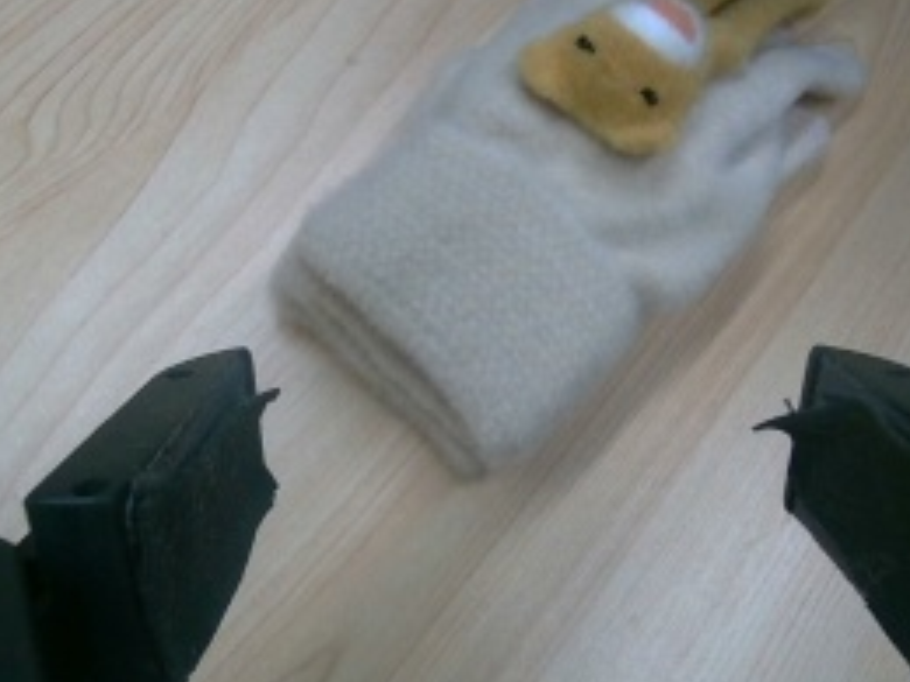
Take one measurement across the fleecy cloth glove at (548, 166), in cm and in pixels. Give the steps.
True size ≈ 8.6 cm
Endpoints: (444, 69), (690, 298)
Size in the image = √((690 − 444)² + (298 − 69)²) = 336 px
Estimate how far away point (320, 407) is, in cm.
19.5
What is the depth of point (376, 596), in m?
0.181
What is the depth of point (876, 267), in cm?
23.2
